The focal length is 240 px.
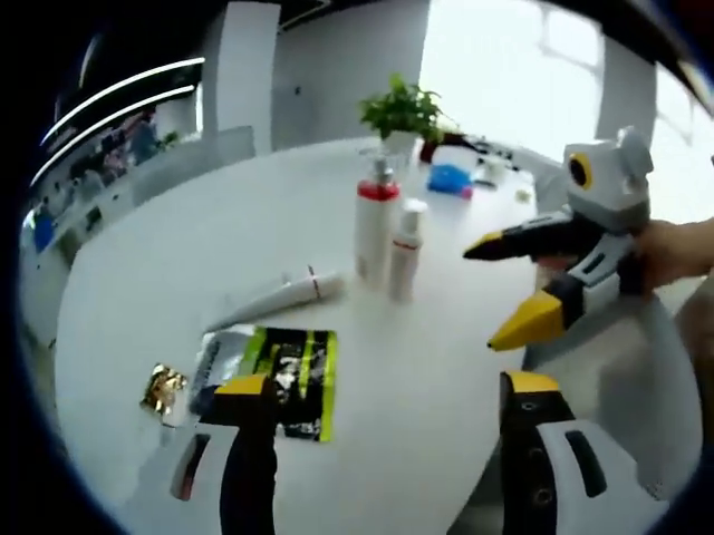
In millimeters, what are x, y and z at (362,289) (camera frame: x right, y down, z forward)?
(-23, 19, 306)

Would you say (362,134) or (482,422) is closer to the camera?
(482,422)

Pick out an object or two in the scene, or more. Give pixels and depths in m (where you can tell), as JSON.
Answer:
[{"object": "white tube", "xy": [271, 301], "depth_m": 0.249}, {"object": "tall pump bottle", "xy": [375, 216], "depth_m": 0.243}, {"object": "small gold foil packet", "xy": [163, 388]}, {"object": "shorter pump bottle", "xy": [405, 250], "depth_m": 0.242}, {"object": "table", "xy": [145, 279]}]

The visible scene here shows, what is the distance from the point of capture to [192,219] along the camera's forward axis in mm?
430

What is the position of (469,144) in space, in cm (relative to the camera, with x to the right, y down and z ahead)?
(49.1, -71.7, 109.8)

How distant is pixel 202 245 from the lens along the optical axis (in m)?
0.351

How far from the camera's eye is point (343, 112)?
87.58 inches

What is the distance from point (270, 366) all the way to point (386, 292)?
16.8 cm

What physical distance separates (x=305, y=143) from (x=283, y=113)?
586 mm

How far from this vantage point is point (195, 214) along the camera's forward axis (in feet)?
1.467

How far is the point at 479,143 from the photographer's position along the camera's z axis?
4.048 ft

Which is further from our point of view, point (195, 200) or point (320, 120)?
point (320, 120)

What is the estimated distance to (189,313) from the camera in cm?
23.4

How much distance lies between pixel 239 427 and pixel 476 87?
247.6 centimetres

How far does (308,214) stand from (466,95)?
7.045 feet

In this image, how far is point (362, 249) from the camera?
27.7 cm

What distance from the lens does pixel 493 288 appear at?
1.082 ft

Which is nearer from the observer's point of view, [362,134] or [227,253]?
[227,253]
